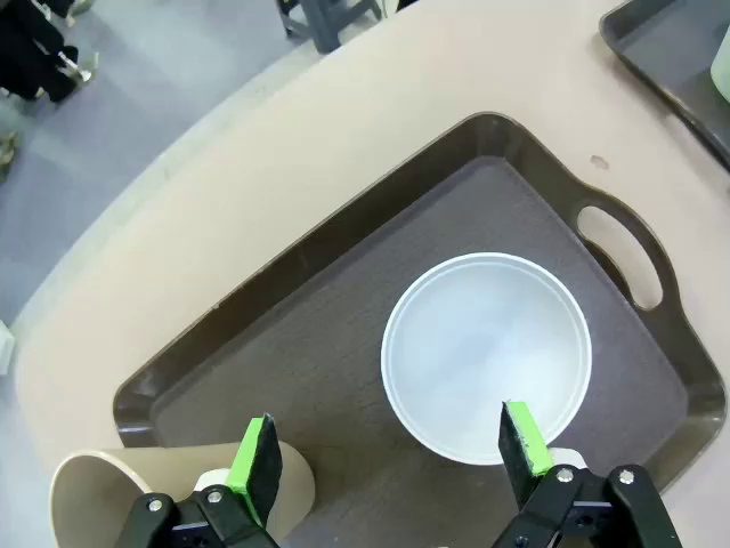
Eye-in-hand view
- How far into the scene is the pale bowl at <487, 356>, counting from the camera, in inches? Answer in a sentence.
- In this image, the depth of the pale bowl at <487, 356> is roughly 9.8in.
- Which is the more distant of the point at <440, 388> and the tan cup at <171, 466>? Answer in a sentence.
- Of the point at <440, 388> and the tan cup at <171, 466>, the one sitting further away is the point at <440, 388>.
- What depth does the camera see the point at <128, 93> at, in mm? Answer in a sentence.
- The distance from the camera to the point at <128, 93> is 1700mm.
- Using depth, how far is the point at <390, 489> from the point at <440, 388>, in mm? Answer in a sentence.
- From the point at <390, 489> to the point at <440, 388> it is 77mm.
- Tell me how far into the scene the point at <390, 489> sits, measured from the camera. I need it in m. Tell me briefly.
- The point at <390, 489> sits 0.251m from the camera.
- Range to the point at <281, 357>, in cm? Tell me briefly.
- The point at <281, 357> sits 28.8cm from the camera.
